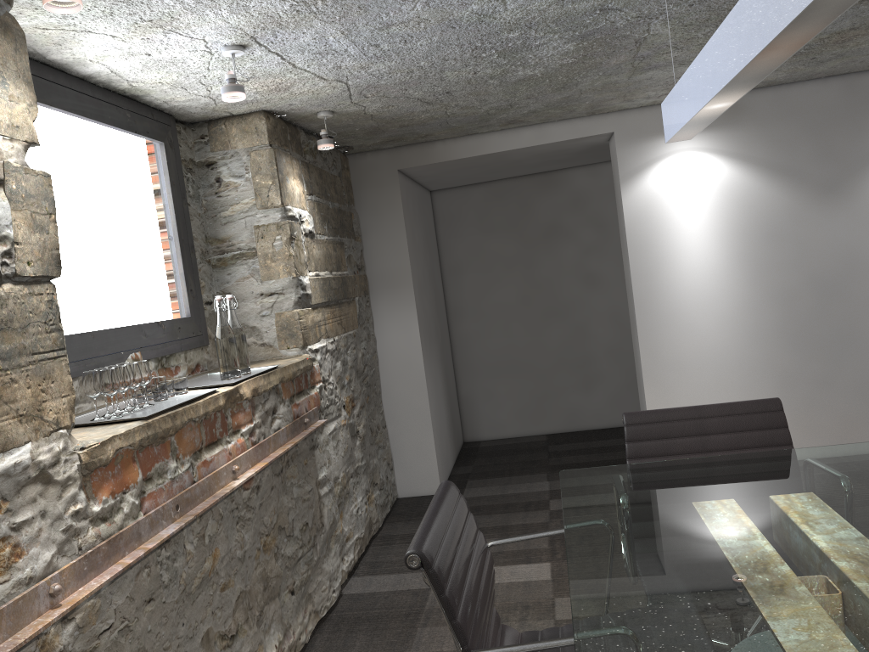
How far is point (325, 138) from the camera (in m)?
3.40
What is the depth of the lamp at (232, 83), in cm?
240.8
